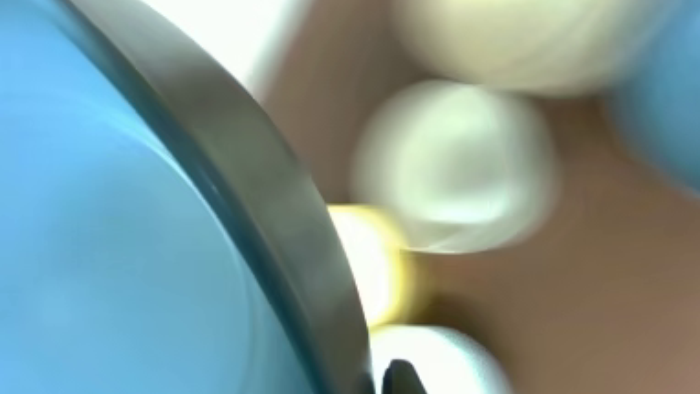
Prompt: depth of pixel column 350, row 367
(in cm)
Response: 7.6 cm

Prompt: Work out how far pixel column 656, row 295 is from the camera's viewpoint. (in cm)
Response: 33.7 cm

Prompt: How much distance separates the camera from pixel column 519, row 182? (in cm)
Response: 41.0 cm

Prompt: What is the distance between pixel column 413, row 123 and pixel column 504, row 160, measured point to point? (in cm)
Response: 7.2 cm

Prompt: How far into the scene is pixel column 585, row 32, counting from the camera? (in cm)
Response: 40.0 cm

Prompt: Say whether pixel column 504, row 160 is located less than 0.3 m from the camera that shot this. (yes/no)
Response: No

